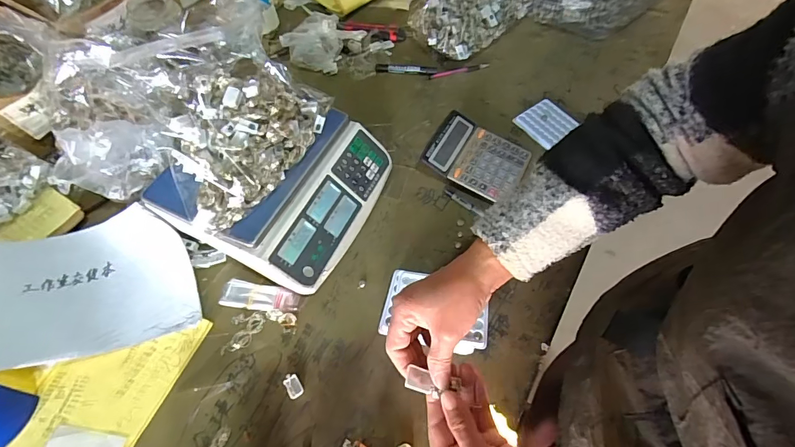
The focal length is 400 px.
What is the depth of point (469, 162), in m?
0.70
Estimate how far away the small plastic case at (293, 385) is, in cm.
54.4
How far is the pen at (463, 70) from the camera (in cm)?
84.9
